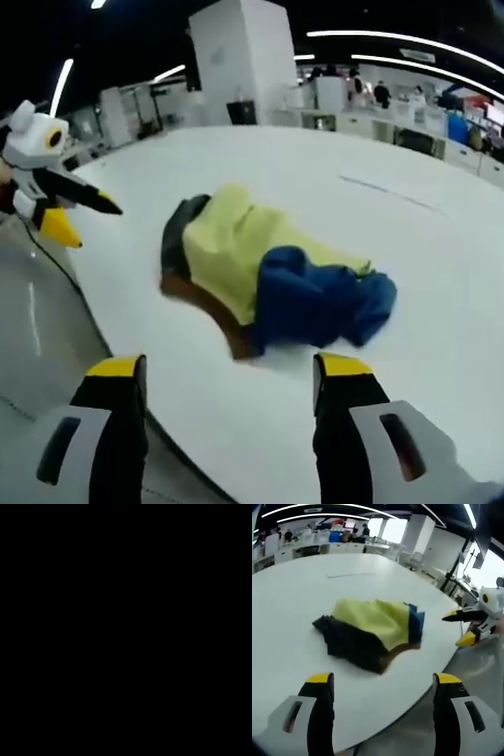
- Could you tell me how far apart the spot at (x=167, y=376) and the spot at (x=288, y=65) really are?
- Approximately 373.6 cm
- Guess how far the spot at (x=405, y=135) is from the lens.
- Approximately 237.8 cm
- Give an estimate of the distance between the spot at (x=158, y=206) and the spot at (x=90, y=122).
- Approximately 679.7 cm
- From where this photo was taken, how far away is the spot at (x=167, y=376)?
- Approximately 18.7 cm
